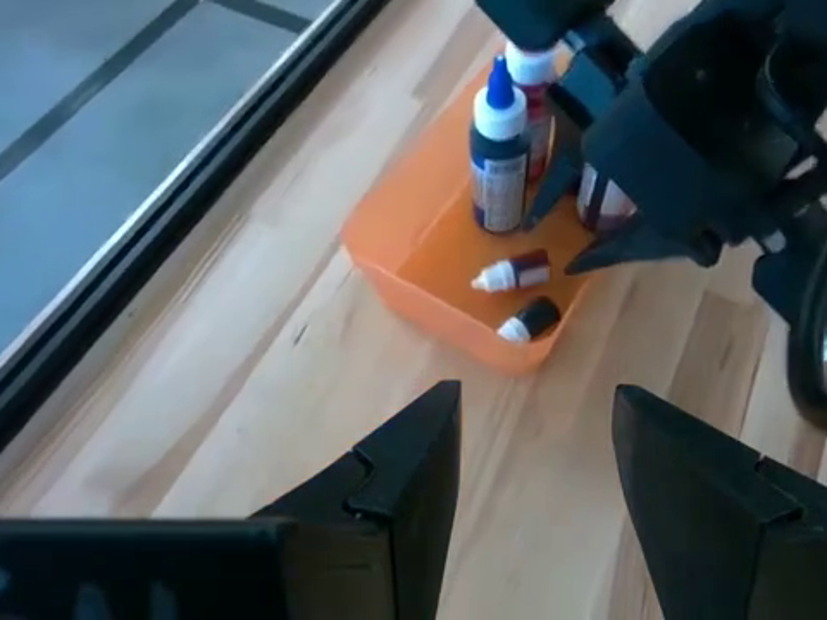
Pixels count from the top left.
1. How much does the wrist need to advance for the fingertips to be even with the orange tray at column 417, row 243?
25.7 centimetres
2. Tell the distance of the fingers tips to the blue bottle at column 498, row 138.
21.4 centimetres
3. Gripper aimed at the orange tray at column 417, row 243, within 3 centimetres?
no
